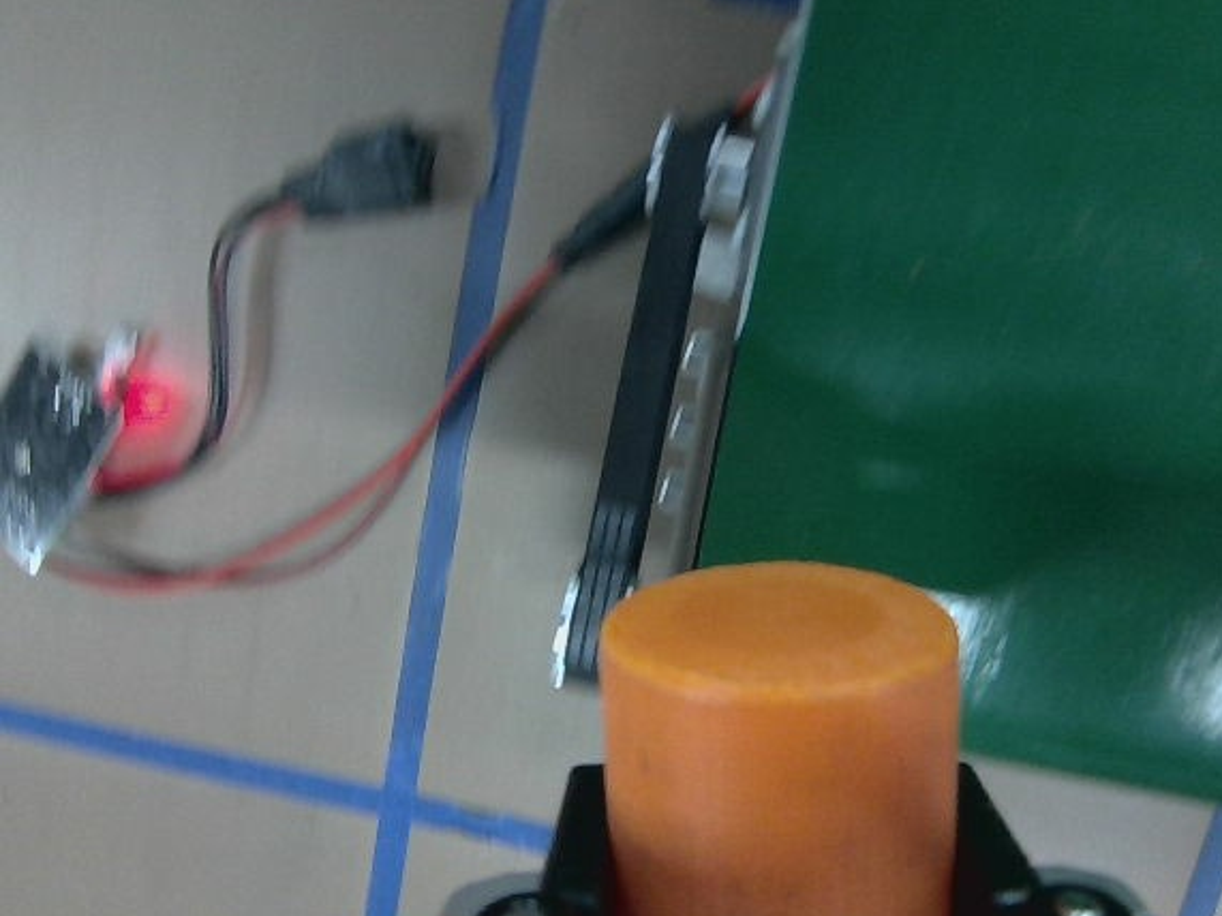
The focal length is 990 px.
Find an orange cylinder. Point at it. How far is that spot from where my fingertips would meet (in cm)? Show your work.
Where the fingertips would meet: pixel (767, 820), depth ≈ 16.0 cm
Orange cylinder: pixel (782, 696), depth ≈ 11.6 cm
Ahead = object depth - fingertip depth = 11.6 - 16.0 = -4.4 cm
Right of the fingertips ≈ -0.2 cm
Down from the fingertips ≈ -3.0 cm
Total distance = sqrt(ahead^2 + right^2 + down^2) = sqrt((-4.4)^2 + (-0.2)^2 + (-3.0)^2) = 5.3 cm
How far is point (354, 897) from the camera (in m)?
0.308
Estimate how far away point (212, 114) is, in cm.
26.9
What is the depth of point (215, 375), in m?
0.281
